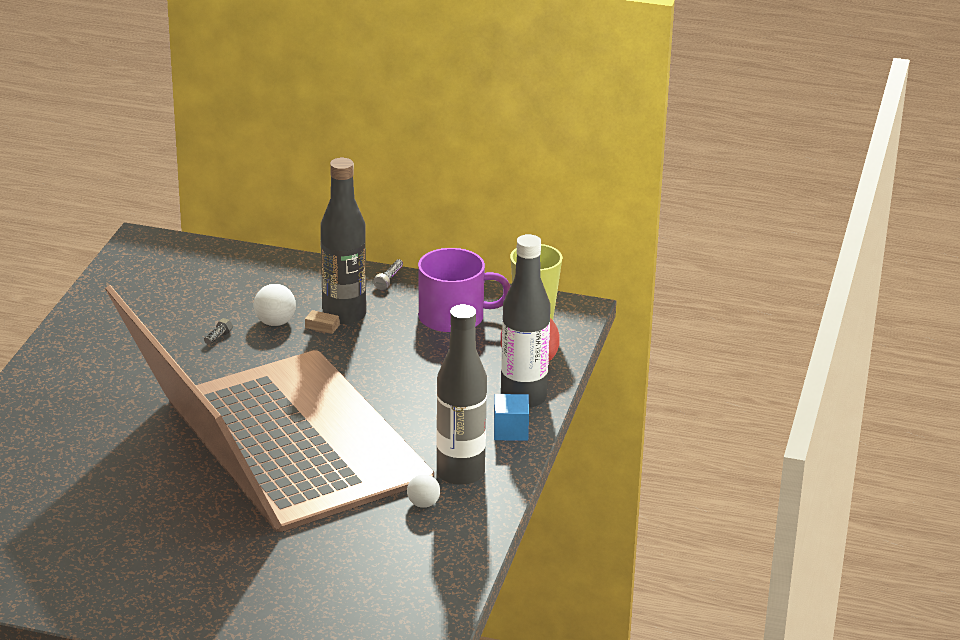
Input: What's the distance to the laptop seen at (287, 432) from the camera position? Report lengths in meters.
Output: 2.82 m
Input: Depth reading at the bottle seen at (526, 327)? Report lengths in meters.
Output: 2.83 m
Input: The spot at pixel (263, 448) or the spot at pixel (884, 442): which one is farther away from the camera?
Output: the spot at pixel (884, 442)
Input: Estimate the distance that separates the bottle seen at (526, 327) and the bolt seen at (219, 330). Report lengths in meters.
Output: 0.44 m
